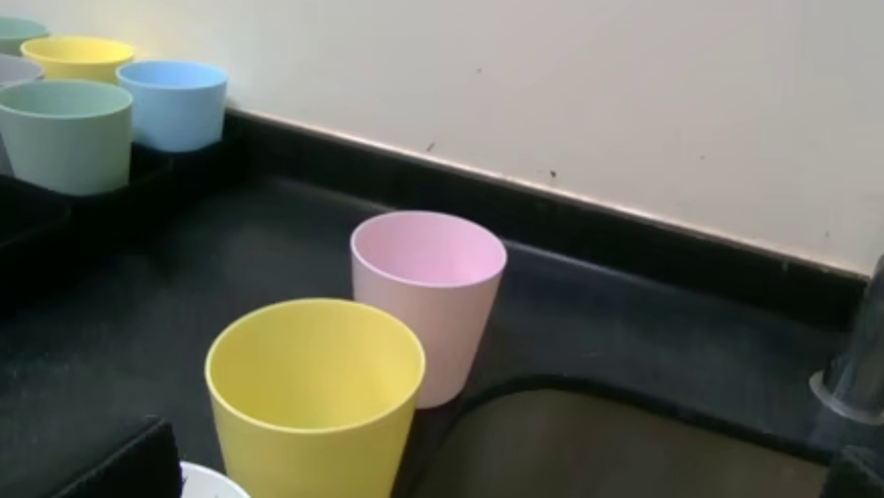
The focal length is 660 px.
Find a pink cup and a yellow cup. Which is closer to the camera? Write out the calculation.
Pink cup: pixel (427, 254), depth ≈ 36.0 cm
Yellow cup: pixel (314, 363), depth ≈ 28.3 cm
Compare the depths: 28.3 < 36.0
Closer to the camera: yellow cup
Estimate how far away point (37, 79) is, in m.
0.43
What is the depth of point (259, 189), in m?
0.54
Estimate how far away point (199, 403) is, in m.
0.32
